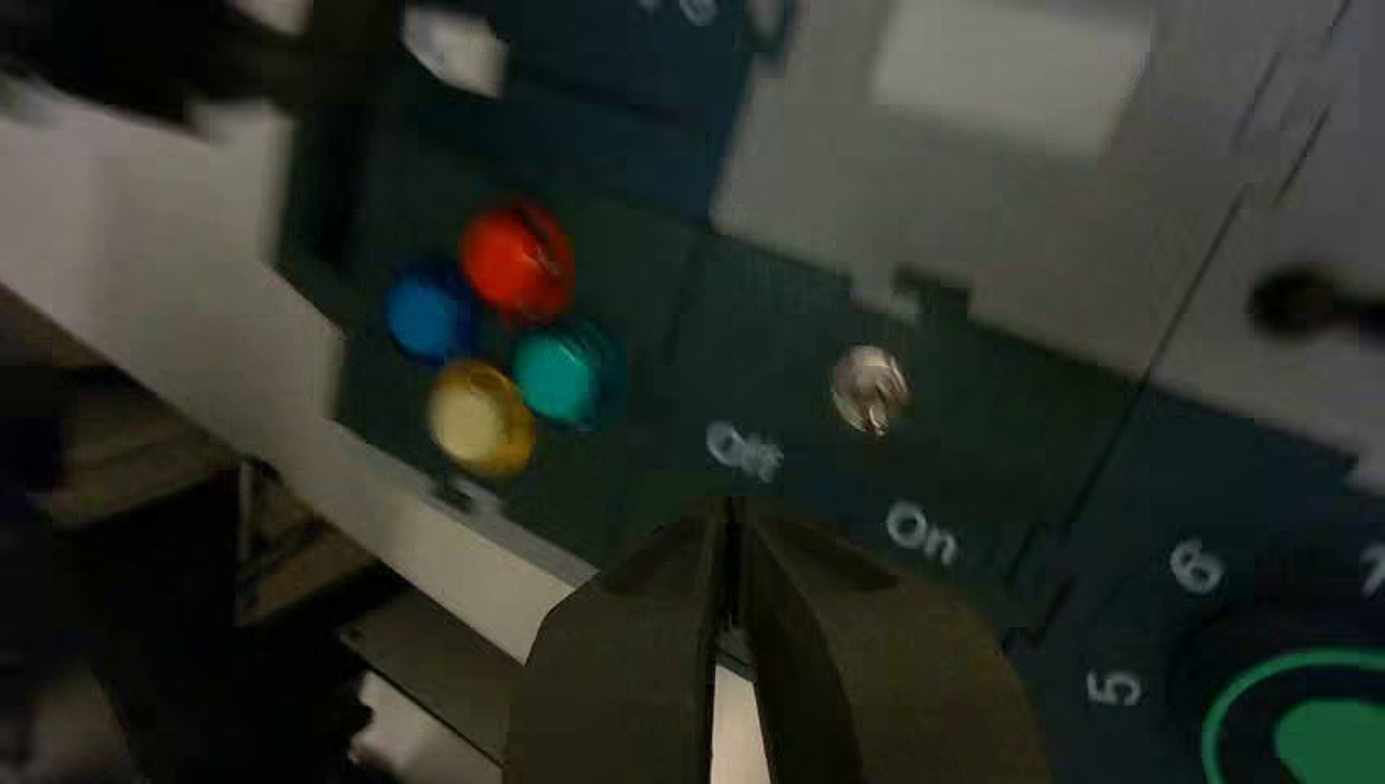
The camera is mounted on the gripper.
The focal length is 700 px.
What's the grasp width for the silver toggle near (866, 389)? 1.8 cm
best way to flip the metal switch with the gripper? Nudge the lever gently with closed fingertips.
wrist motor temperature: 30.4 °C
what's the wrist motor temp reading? The wrist motor is reading 30.4 °C.
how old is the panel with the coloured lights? Can't tell the panel's age from a photo.
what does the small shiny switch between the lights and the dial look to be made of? It looks like metal, probably with a chrome-type finish.
